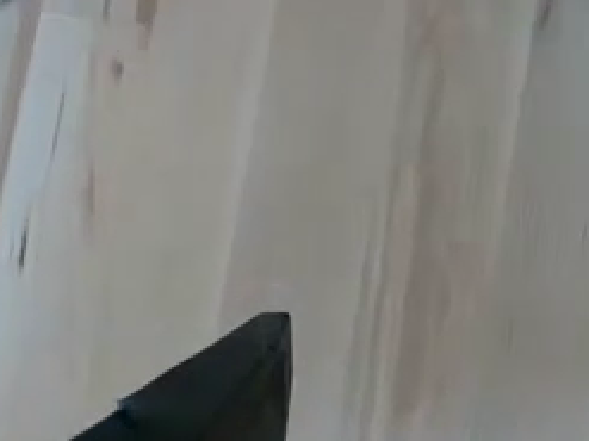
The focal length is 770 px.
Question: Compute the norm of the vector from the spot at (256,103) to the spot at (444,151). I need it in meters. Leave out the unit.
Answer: 0.070

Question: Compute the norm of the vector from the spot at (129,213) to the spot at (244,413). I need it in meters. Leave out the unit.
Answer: 0.215

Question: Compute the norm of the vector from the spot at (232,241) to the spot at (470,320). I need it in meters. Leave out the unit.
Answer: 0.088

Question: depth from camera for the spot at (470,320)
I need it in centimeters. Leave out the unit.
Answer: 26.0

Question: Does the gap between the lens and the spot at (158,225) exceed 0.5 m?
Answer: Nope.

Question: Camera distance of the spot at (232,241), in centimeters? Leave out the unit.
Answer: 27.9

